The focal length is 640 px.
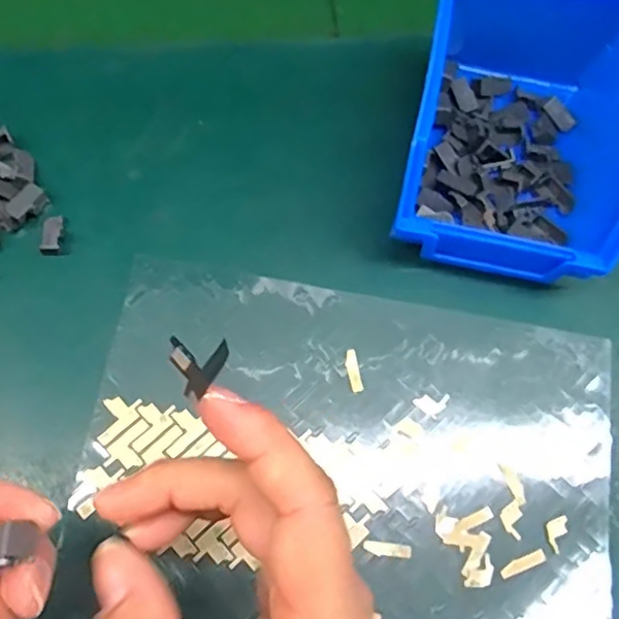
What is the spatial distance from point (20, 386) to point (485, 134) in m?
0.279

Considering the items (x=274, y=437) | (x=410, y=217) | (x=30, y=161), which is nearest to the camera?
(x=274, y=437)

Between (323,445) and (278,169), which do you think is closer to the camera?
(323,445)

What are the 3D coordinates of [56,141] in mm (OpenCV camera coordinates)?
(-142, -94, 355)

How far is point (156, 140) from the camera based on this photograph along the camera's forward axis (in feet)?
1.178

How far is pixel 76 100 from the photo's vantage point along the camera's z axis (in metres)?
0.368

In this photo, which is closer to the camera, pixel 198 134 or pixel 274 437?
pixel 274 437

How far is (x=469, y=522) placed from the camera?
299mm

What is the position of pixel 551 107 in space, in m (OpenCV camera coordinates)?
(0.137, -0.114, 0.368)

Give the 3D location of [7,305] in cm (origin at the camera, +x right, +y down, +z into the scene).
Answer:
(-15.6, -0.2, 32.6)

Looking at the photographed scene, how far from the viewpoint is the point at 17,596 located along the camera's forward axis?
0.165 m

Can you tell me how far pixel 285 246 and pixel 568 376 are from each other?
0.160m

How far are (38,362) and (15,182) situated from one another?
0.320 ft

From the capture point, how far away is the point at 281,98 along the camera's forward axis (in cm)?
37.0

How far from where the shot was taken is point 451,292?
340mm

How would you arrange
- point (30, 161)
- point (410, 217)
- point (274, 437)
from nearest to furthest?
1. point (274, 437)
2. point (410, 217)
3. point (30, 161)

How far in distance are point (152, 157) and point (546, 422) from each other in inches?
9.86

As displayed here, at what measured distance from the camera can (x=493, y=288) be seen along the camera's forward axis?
0.344 m

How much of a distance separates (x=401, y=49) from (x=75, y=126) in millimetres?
192

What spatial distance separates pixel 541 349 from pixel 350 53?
7.86 inches

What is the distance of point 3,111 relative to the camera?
358 mm

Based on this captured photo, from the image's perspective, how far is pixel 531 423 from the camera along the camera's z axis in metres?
0.318
